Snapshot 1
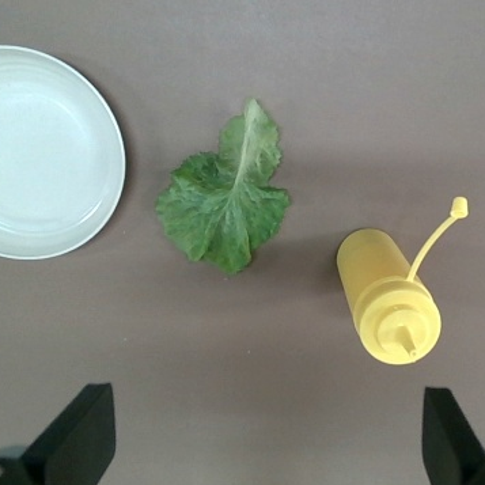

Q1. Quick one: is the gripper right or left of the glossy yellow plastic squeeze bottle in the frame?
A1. Left.

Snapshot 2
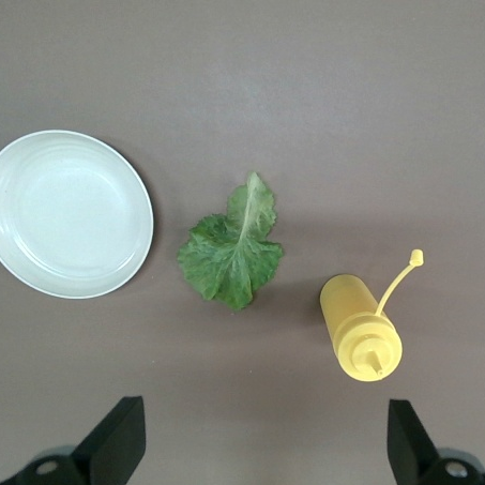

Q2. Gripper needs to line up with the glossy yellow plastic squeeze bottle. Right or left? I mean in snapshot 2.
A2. Right.

